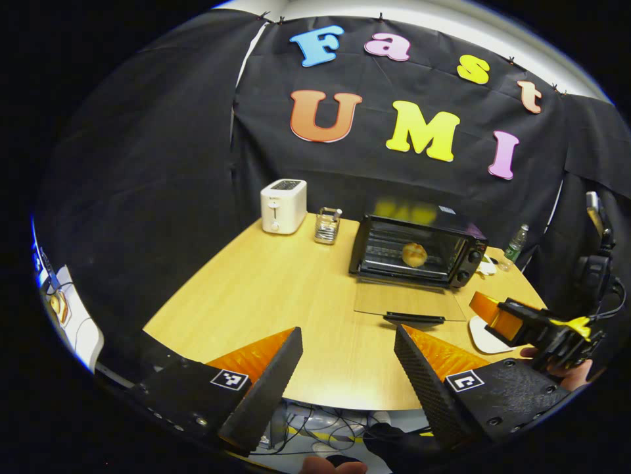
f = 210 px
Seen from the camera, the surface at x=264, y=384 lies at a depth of 0.074 m.
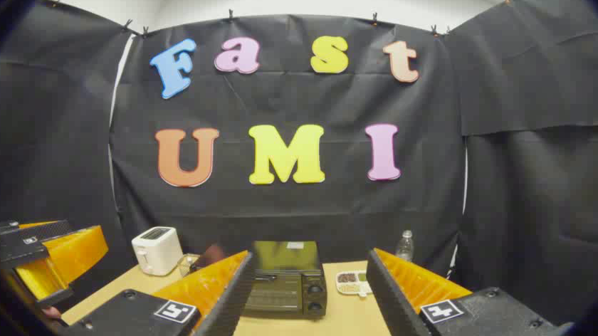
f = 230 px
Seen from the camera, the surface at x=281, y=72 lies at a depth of 1.107 m.
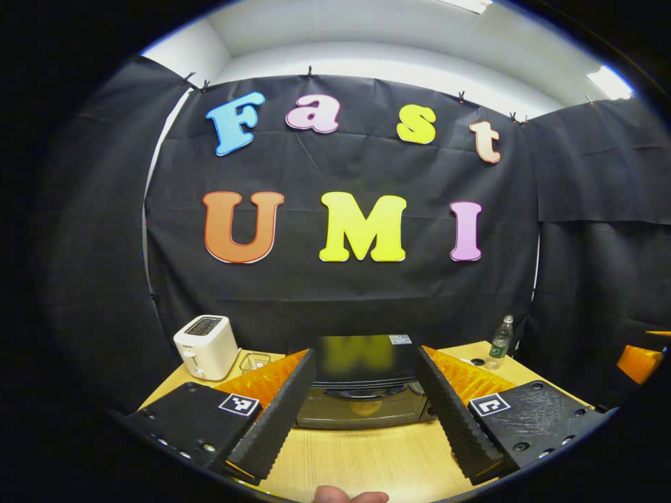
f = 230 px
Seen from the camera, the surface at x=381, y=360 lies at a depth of 0.358 m.
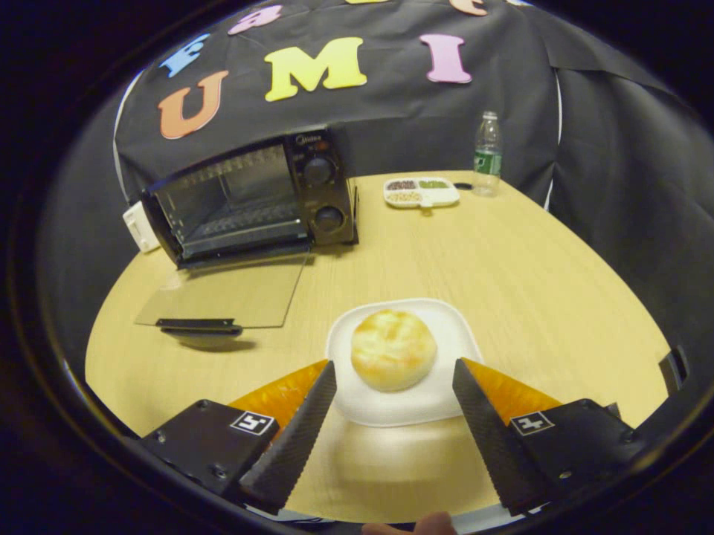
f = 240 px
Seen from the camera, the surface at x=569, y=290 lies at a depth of 0.207 m.
